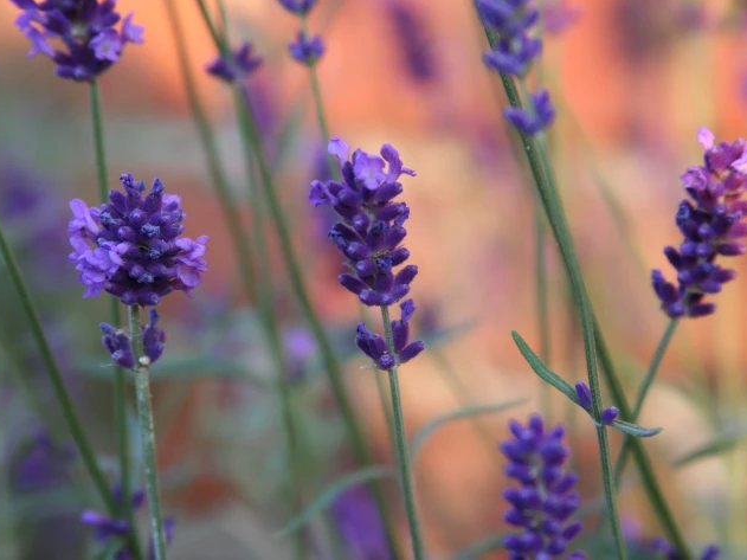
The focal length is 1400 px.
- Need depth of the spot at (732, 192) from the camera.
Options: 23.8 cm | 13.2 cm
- 23.8 cm
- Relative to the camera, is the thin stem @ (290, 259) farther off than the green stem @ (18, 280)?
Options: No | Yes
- Yes
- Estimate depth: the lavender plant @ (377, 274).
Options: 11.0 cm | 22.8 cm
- 22.8 cm
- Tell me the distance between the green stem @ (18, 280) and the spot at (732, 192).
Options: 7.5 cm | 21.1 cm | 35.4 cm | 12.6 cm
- 12.6 cm
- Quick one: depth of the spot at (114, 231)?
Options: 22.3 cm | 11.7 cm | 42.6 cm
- 22.3 cm
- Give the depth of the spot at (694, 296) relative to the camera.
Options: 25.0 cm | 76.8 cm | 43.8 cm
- 25.0 cm
